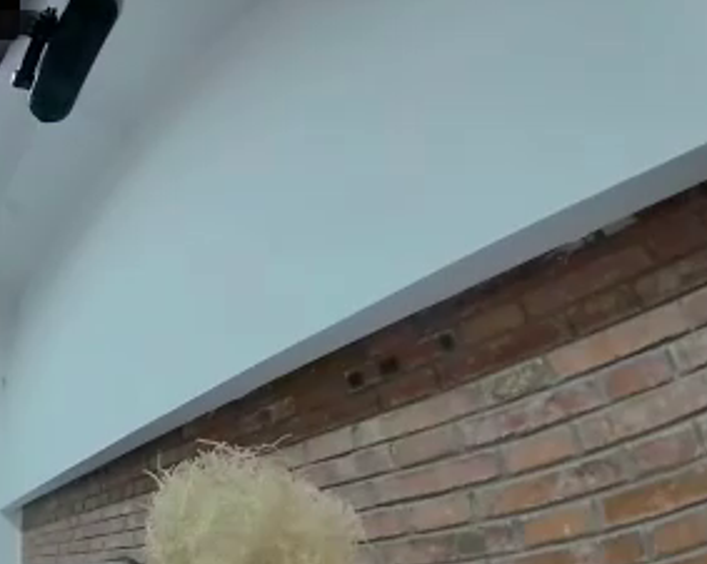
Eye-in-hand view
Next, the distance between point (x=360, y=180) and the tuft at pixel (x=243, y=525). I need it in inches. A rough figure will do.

33 in.

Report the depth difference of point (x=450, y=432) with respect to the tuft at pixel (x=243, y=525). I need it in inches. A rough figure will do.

23 in.

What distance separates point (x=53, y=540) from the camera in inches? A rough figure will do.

44 in.

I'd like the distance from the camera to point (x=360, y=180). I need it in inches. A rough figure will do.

34 in.

